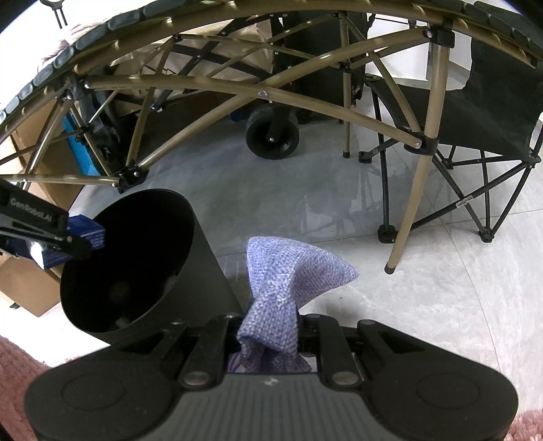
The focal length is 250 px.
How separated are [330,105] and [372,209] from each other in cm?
43.6

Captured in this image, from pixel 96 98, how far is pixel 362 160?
2.978 ft

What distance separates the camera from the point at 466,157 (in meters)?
0.71

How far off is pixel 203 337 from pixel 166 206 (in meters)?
0.31

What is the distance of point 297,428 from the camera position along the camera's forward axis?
39mm

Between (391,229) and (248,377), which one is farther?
(391,229)

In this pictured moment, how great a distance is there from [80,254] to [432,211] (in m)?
0.74

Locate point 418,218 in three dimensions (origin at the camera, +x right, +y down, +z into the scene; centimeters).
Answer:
(38.0, -6.8, 58.1)

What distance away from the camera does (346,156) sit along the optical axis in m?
0.76

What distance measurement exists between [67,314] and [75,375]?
265 millimetres

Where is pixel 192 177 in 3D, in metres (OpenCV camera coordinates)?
(-0.277, -0.228, 0.809)

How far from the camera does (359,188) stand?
26.39 inches

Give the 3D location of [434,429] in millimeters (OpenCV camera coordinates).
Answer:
(32, 37, 32)

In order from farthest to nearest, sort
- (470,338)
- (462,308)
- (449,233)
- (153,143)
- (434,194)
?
(153,143), (434,194), (449,233), (462,308), (470,338)

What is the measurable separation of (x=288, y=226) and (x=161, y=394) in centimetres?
58.1

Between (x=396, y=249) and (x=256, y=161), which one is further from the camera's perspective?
(x=256, y=161)

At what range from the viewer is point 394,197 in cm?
63.2

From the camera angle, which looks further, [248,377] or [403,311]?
[403,311]

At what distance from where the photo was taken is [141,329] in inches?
8.29

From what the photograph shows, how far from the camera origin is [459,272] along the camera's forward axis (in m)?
0.47

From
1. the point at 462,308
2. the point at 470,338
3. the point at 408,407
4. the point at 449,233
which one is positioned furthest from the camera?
the point at 449,233

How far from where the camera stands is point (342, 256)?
54.5 cm

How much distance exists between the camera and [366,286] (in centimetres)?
49.3
